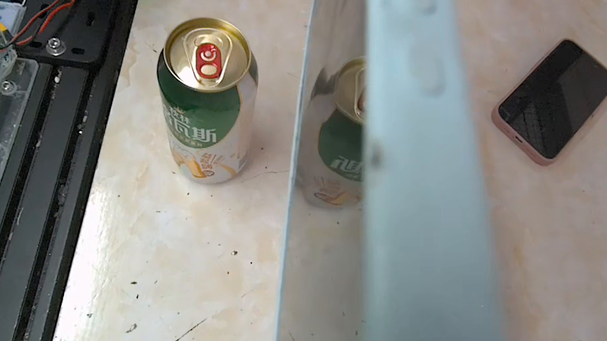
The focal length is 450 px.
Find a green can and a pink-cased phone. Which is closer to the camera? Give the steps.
Green can: pixel (208, 101), depth ≈ 27.7 cm
Pink-cased phone: pixel (554, 101), depth ≈ 45.3 cm
Comparison: 27.7 < 45.3
Answer: green can
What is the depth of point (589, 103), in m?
0.458
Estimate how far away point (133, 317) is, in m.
0.324
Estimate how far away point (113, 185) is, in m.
0.358
